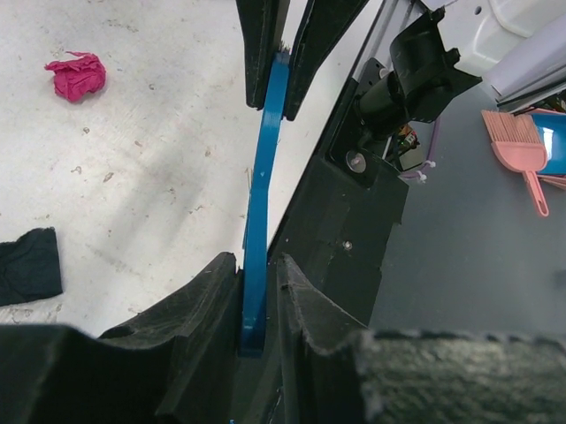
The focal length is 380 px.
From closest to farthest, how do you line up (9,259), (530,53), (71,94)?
(9,259), (71,94), (530,53)

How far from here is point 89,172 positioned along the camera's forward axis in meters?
0.310

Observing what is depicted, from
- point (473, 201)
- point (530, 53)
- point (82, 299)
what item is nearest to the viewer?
point (82, 299)

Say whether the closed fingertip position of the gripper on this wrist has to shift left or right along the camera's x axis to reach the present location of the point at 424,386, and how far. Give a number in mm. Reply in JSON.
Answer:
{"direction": "right", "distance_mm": 22}

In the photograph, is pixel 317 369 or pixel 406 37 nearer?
pixel 317 369

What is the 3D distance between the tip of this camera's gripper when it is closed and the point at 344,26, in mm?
99

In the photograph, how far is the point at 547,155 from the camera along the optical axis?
689 millimetres

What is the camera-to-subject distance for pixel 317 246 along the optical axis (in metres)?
0.404

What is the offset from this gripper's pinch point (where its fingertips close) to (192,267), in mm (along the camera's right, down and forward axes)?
(-69, 30, 183)

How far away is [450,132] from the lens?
1.965ft

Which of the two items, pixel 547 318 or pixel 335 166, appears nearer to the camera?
pixel 335 166

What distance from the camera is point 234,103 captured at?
16.04 inches

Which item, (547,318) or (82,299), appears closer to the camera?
(82,299)

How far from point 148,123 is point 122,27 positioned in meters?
0.103

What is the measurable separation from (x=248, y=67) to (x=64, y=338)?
0.162 metres

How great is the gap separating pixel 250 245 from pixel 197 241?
214 mm

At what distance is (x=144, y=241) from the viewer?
317mm

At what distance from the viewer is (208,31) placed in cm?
41.7

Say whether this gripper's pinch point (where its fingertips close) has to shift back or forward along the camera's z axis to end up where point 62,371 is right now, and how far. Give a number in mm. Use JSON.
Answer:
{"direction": "back", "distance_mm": 117}

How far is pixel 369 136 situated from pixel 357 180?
0.064 m

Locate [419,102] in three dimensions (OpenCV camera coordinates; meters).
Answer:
(0.145, -0.116, 0.411)

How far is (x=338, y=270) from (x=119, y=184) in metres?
0.233

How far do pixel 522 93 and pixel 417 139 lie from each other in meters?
0.270

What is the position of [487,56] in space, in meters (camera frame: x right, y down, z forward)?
(0.188, -0.143, 0.357)

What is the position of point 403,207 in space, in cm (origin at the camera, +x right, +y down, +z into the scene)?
(15.3, -0.6, 49.3)

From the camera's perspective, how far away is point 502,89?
2.273 feet

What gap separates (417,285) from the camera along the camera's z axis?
46.6 cm
